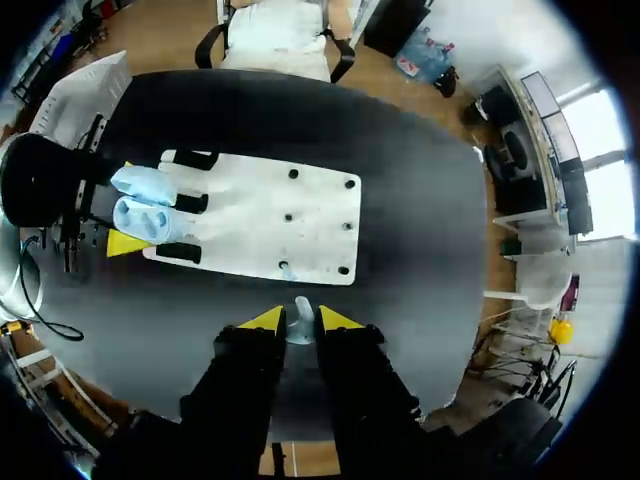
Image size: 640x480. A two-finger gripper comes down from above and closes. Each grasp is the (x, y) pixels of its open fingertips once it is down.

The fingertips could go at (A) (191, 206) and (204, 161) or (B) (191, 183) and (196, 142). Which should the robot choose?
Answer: B

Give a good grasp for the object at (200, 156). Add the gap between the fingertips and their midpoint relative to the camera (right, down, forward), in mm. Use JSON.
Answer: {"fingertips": [[195, 177], [201, 148]], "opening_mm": 43, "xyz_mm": [-148, -95, 246]}

